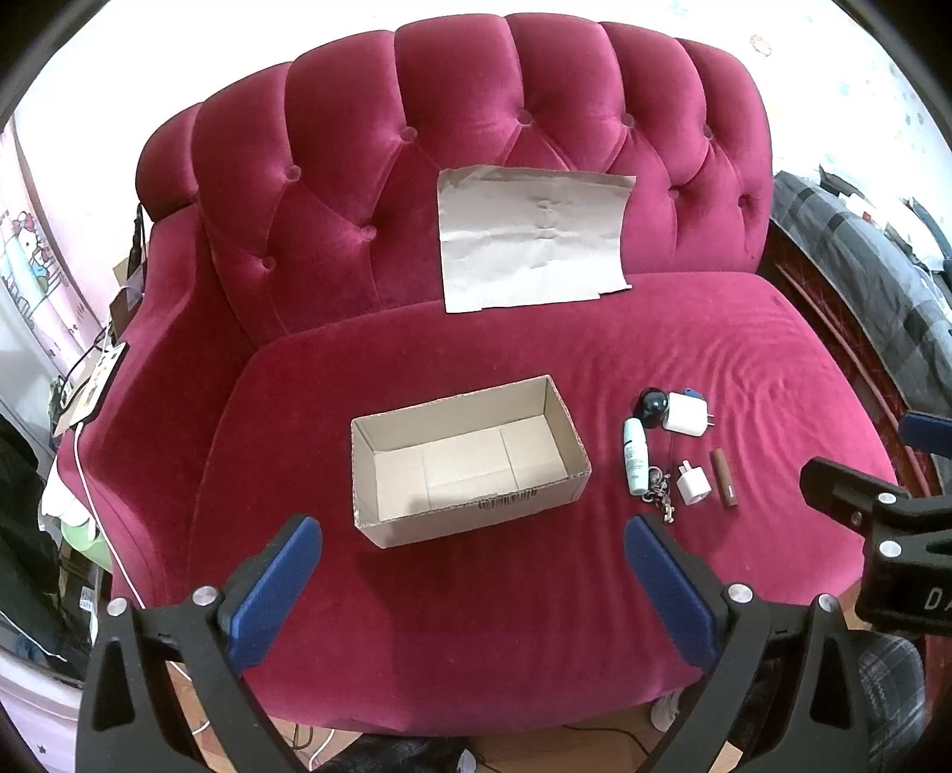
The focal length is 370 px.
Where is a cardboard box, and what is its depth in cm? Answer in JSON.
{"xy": [461, 462], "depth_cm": 40.1}
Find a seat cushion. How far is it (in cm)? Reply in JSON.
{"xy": [520, 624], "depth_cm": 29.5}
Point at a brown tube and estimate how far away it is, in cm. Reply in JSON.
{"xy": [725, 484], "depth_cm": 33.7}
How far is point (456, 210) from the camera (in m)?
0.489
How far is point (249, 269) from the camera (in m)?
0.512
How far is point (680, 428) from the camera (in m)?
0.384
